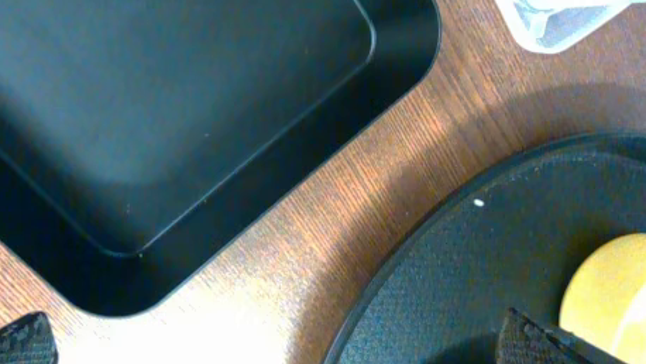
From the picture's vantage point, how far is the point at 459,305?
0.285m

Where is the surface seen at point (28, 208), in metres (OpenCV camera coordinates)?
(-0.123, 0.011, 0.181)

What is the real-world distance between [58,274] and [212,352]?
0.097 metres

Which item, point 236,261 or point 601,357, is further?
point 236,261

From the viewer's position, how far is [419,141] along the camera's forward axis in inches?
10.05

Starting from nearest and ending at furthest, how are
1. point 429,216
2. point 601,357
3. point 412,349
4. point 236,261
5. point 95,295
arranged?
point 601,357, point 95,295, point 236,261, point 429,216, point 412,349

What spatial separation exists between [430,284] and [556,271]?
3.64 inches

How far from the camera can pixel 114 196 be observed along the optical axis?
0.204m

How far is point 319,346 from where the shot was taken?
0.262m

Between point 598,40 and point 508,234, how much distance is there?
0.416 feet

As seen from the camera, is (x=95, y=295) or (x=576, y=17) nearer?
(x=95, y=295)

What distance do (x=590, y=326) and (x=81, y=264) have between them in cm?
28.4

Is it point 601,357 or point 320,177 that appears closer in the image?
point 601,357

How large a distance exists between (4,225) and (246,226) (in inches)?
3.61

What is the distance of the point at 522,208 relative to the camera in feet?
0.937

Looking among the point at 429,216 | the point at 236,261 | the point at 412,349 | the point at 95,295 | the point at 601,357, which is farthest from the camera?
the point at 412,349

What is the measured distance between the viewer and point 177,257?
198 millimetres

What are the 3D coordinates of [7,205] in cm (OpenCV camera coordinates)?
(-12.5, 0.9, 17.0)

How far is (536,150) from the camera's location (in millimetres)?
267

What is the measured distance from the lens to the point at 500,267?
290 millimetres

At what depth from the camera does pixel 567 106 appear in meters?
0.286

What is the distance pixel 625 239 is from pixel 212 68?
0.915ft

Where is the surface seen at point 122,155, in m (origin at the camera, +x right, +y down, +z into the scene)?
(-0.092, -0.012, 0.201)
